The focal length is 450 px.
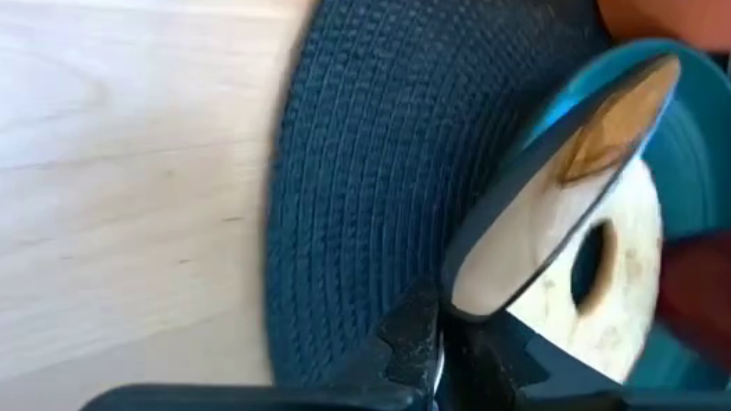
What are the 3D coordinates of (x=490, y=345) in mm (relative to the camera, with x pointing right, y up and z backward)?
(20, -22, -69)

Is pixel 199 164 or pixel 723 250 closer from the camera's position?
pixel 199 164

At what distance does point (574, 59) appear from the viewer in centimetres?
18.2

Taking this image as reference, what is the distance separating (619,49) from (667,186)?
9.2cm

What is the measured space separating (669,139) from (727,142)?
1.32 inches

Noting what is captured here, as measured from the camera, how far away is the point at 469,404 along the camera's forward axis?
7.6 cm

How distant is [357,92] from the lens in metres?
0.138

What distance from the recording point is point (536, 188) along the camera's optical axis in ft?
0.247

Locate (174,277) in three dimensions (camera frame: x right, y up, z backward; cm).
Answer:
(-5.1, -1.9, -12.2)

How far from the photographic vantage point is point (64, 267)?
111 millimetres

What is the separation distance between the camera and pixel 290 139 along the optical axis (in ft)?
0.425

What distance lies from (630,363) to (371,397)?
7.75 inches

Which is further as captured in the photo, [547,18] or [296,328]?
[547,18]

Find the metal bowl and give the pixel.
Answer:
(572, 197)

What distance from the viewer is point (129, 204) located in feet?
0.380

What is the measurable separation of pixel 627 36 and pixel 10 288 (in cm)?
22.2

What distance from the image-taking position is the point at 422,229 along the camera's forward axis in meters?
0.153

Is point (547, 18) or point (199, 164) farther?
point (547, 18)
